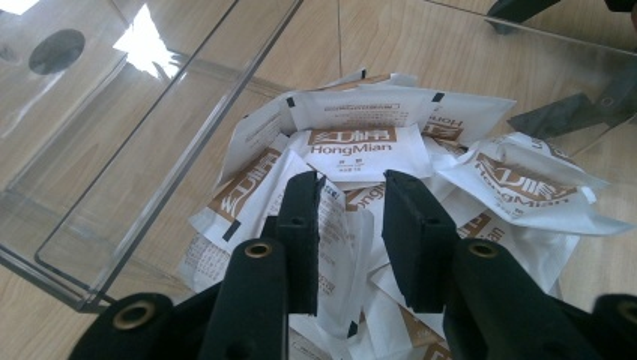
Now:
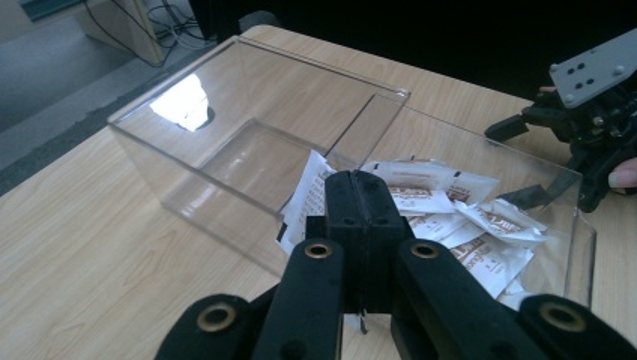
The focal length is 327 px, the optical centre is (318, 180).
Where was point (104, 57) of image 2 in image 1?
out of view
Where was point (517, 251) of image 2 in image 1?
[549, 235]
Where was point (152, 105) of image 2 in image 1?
out of view
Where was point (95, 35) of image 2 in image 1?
out of view
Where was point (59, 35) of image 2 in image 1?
out of view
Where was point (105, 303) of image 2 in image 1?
out of view
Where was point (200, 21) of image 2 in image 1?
out of view
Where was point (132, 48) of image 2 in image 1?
out of view
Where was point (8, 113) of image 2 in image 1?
out of view
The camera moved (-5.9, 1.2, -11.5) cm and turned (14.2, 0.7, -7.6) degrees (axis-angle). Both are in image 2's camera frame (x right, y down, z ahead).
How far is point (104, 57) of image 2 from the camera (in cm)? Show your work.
Match in image 1: out of view, so can't triangulate
Depth by eye ≈ 155.5 cm
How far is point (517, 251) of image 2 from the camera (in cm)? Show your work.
Match in image 1: (549, 235)
Lens distortion: small
With the camera's turn undone = (549, 235) rotated by (-14.2, -0.7, 7.6) degrees = (548, 356)
Parallax in y = 356 - 251 = 105 px
Pixels from centre = 356 - 180 = 176 px
Depth = (focal length × move down - pixels from centre × move ahead) / parallax = (327 × 1.2 - 176 × (-11.5)) / 105 = (392.4 - (-2024)) / 105 = 2416.4 / 105 = 23.0 cm
